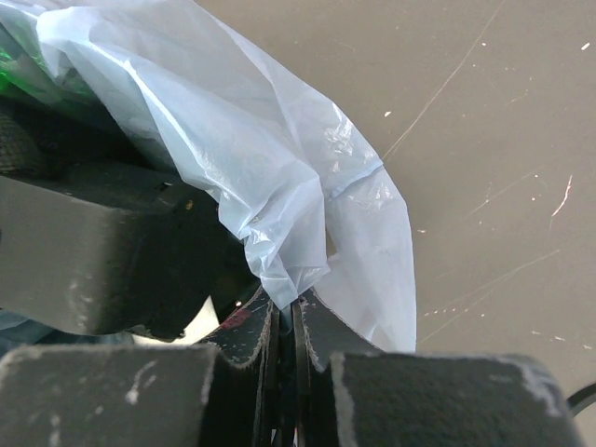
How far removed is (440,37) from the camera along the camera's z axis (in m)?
0.331

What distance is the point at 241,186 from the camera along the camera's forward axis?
0.349ft

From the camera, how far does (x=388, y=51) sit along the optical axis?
13.12 inches

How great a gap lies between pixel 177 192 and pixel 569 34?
38.8 centimetres

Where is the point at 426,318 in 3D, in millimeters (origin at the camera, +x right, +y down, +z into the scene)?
(121, 87, 344)

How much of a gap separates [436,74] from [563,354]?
28.8 centimetres

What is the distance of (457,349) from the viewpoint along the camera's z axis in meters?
0.345

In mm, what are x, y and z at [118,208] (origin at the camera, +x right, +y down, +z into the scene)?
(-47, -5, 94)

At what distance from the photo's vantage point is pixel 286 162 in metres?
0.115

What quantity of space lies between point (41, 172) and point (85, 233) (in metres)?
0.041

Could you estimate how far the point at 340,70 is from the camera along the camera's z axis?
336 mm

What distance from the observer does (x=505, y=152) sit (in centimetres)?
33.4

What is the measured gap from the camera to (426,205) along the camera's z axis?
0.339m

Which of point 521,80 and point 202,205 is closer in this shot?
point 202,205

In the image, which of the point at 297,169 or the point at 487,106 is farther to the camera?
the point at 487,106

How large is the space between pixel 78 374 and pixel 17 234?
89mm

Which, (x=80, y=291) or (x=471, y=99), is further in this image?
(x=471, y=99)

